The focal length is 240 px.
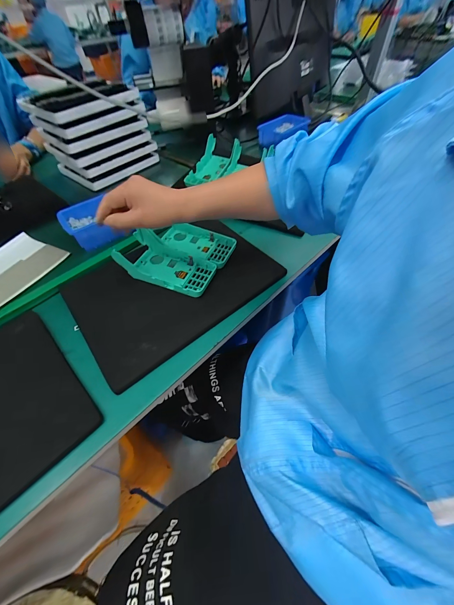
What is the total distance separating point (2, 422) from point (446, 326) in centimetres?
44.9

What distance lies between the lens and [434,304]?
0.131 m

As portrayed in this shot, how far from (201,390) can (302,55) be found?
97.5 centimetres

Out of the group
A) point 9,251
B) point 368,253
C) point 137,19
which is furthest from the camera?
point 137,19

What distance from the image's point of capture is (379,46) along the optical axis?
809 millimetres

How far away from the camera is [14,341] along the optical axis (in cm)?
37.9

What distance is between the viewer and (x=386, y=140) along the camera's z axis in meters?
0.158

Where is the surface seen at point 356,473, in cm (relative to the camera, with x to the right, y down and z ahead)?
(10.2, 13.4, 19.0)

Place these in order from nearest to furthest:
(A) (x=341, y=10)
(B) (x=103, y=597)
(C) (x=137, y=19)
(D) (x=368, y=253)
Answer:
(D) (x=368, y=253) → (B) (x=103, y=597) → (C) (x=137, y=19) → (A) (x=341, y=10)

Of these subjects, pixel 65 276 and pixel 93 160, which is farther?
pixel 93 160

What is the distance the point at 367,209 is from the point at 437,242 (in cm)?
4.7

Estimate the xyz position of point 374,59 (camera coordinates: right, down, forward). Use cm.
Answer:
(50.6, -83.3, 83.3)

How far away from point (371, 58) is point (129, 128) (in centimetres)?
86.1

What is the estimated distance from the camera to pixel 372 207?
0.537 ft

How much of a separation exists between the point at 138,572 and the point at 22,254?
1.927 ft

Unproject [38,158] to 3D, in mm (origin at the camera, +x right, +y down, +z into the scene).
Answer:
(-648, -497, 836)

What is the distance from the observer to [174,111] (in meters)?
0.736

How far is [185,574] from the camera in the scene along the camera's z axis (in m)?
0.316

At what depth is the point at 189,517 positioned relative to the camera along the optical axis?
0.377m

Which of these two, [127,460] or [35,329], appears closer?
[35,329]

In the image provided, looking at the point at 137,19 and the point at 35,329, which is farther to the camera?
the point at 137,19

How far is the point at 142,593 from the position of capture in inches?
12.46

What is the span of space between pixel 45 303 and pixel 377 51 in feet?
4.079
